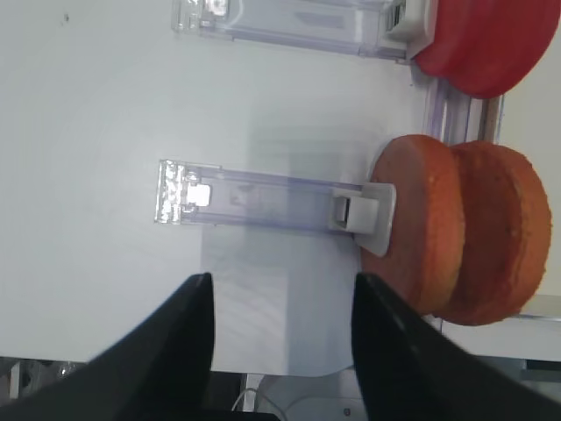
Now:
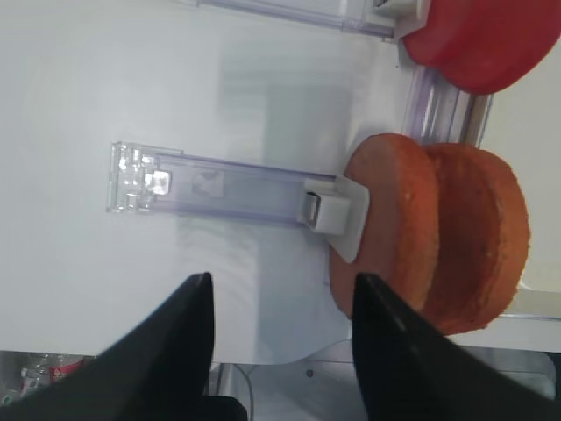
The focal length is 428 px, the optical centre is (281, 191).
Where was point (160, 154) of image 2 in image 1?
[202, 169]
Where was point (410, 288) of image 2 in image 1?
[441, 264]
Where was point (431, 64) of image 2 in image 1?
[441, 74]
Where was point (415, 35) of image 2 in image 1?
[424, 52]
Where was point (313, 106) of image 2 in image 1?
[337, 122]
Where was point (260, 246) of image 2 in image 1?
[294, 254]
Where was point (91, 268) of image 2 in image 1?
[138, 278]
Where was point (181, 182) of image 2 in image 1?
[220, 195]
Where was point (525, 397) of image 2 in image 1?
on the gripper
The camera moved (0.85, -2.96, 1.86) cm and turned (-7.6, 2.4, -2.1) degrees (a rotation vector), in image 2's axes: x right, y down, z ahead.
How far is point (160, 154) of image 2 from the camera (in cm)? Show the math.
Same point in image 1: (202, 169)
Lens distortion: small
Corrected for the turn = (202, 169) rotated by (7.6, -2.4, 2.1) degrees = (184, 108)
Shift in y = 108 − 154 = -46 px
Pixels from centre = 108 − 191 = -83 px
Depth = (focal length × move down − pixels from centre × move ahead) / shift = (428 × (-2.96) − (-83) × 1.86) / (-46) = (-1266.88 − (-154.38)) / (-46) = -1112.5 / (-46) = 24.2 cm
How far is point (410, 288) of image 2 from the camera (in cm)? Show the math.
Same point in image 1: (441, 264)
Lens distortion: small
Corrected for the turn = (441, 264) rotated by (7.6, -2.4, 2.1) degrees = (417, 211)
Shift in y = 211 − 288 = -77 px
Pixels from centre = 211 − 191 = 20 px
Depth = (focal length × move down − pixels from centre × move ahead) / shift = (428 × (-2.96) − 20 × 1.86) / (-77) = (-1266.88 − 37.2) / (-77) = -1304.08 / (-77) = 16.9 cm
